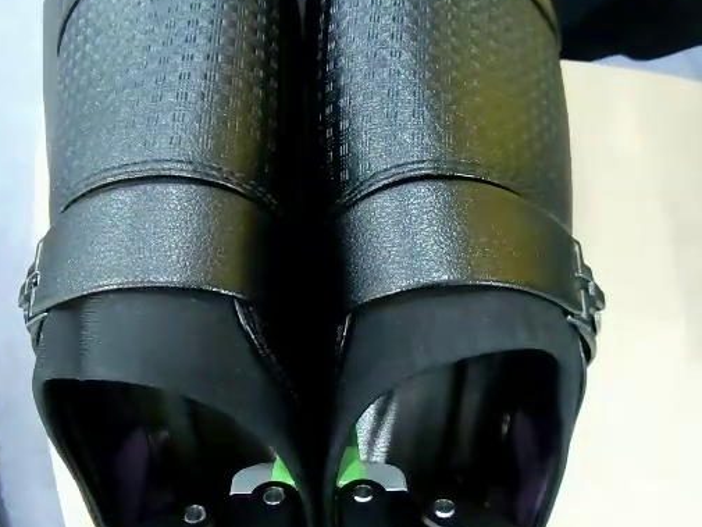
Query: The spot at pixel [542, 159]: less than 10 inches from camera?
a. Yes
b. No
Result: a
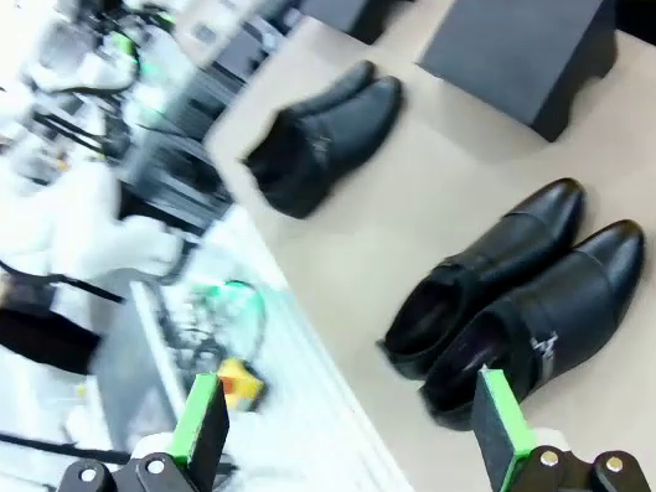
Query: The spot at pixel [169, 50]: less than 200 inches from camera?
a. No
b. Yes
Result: b
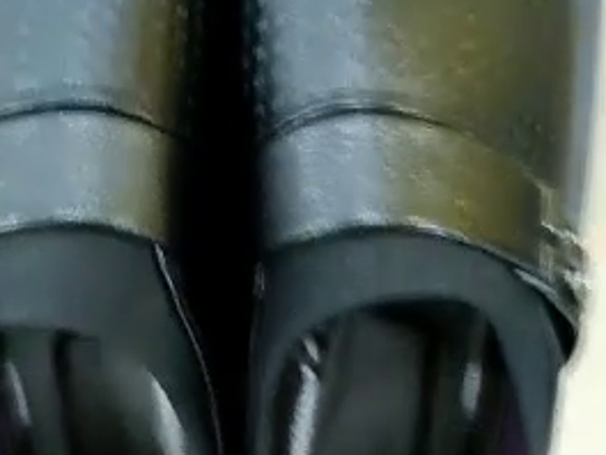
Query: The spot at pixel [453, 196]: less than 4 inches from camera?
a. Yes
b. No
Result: b
